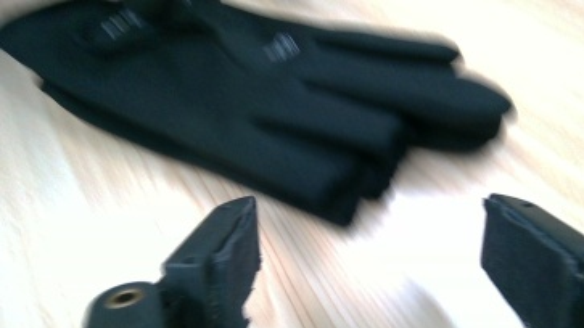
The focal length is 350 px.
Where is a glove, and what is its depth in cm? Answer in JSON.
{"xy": [292, 105], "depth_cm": 14.4}
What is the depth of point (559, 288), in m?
0.068
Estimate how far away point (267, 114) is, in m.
0.141
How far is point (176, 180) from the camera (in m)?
0.153
